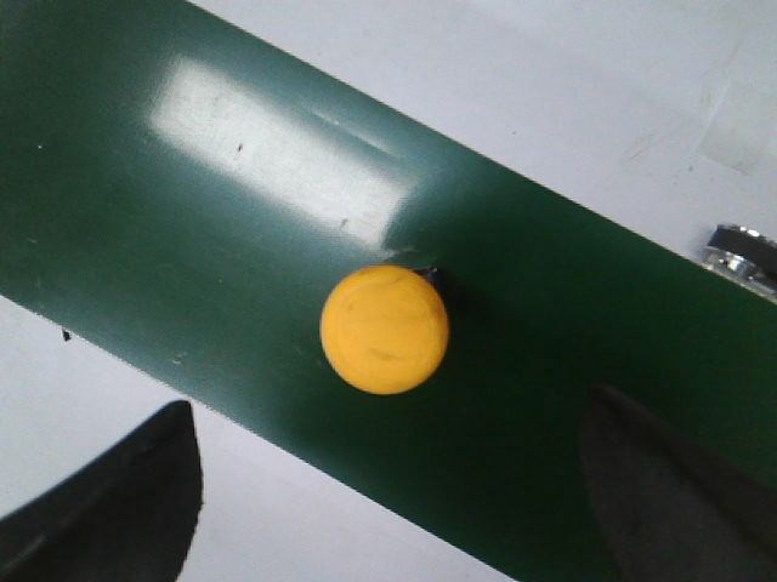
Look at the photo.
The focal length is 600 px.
Q1. In your own frame, how far and which ways do you need to move to touch the yellow button seen at [384, 320] in meters?
A1. left: 0.003 meters; up: 0.007 meters; forward: 0.040 meters

